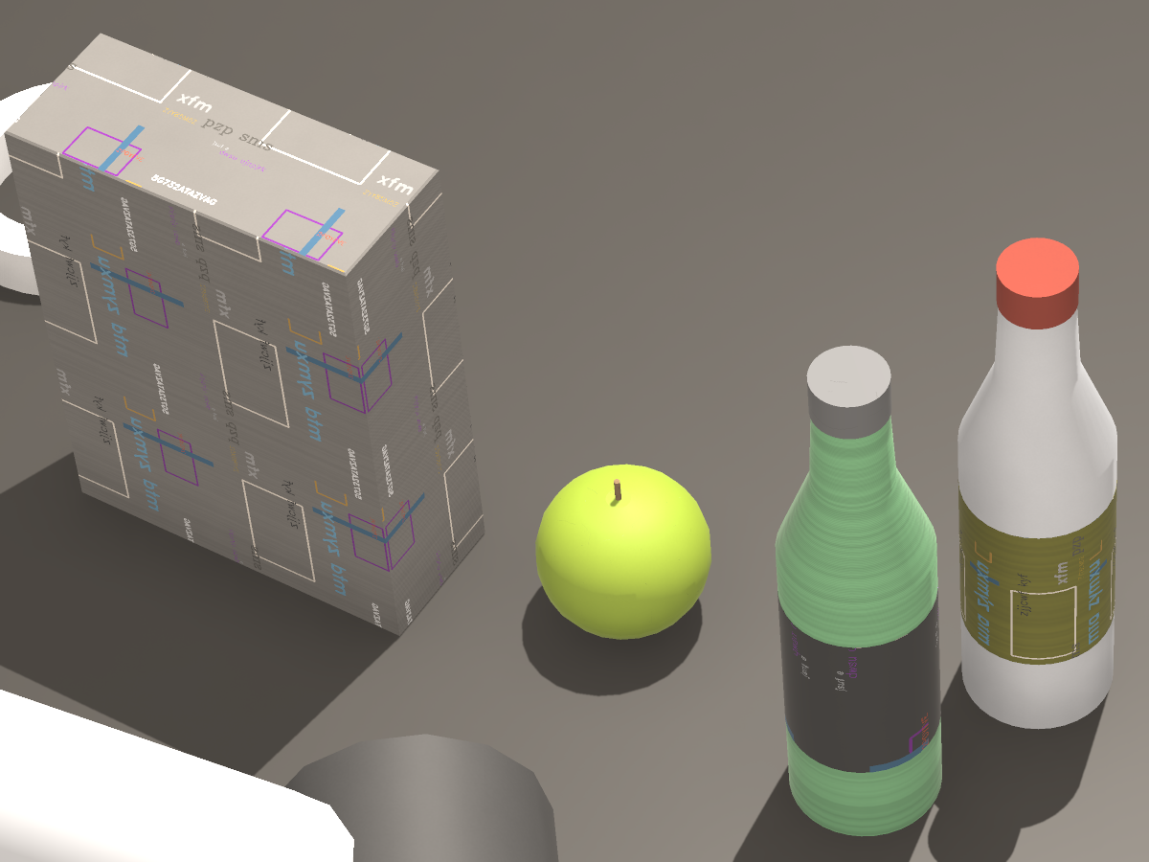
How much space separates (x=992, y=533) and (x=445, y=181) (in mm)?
401

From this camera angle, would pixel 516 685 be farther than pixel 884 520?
Yes

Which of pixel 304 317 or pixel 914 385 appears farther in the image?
pixel 914 385

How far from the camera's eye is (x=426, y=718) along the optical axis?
1.965 metres

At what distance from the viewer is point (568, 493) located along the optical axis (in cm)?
196.1

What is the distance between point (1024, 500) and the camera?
1.840 meters

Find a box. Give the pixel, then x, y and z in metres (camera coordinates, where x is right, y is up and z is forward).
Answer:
(252,328), at (-0.124, 0.039, 1.899)

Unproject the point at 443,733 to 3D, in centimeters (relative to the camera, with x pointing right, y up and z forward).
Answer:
(-5.2, -12.0, 196.0)

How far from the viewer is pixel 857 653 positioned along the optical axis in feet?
5.997

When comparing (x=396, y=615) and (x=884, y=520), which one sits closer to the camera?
(x=884, y=520)

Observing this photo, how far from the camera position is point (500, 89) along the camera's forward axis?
220.4 cm

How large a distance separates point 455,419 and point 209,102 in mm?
165

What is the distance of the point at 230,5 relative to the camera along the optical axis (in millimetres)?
2253

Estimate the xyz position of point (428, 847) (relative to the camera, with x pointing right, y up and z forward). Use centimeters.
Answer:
(-4.0, -11.3, 133.6)

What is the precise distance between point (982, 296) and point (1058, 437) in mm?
278

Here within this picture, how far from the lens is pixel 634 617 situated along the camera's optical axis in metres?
1.950

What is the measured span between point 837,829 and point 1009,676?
9.0cm

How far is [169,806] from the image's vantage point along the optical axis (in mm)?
1333
